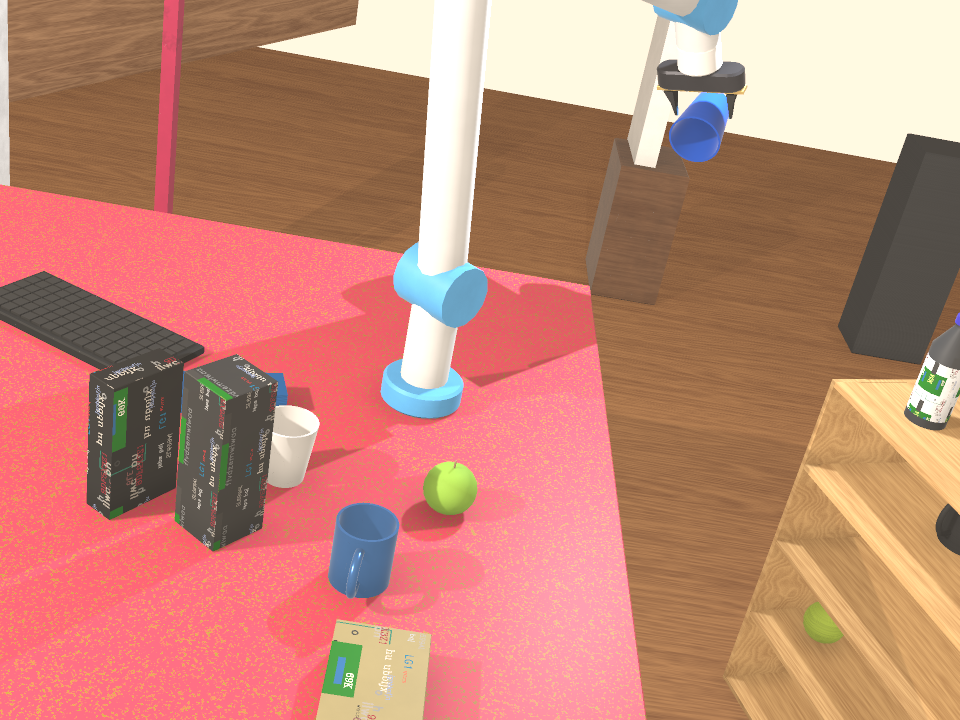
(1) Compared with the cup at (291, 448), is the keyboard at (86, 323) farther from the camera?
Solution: Yes
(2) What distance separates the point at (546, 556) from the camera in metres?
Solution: 1.39 m
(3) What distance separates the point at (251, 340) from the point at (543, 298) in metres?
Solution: 0.53 m
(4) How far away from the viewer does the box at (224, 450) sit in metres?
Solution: 1.23 m
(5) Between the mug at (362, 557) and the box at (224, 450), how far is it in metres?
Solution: 0.18 m
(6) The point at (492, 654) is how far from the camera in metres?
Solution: 1.23 m
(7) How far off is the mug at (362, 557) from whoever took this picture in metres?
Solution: 1.23 m
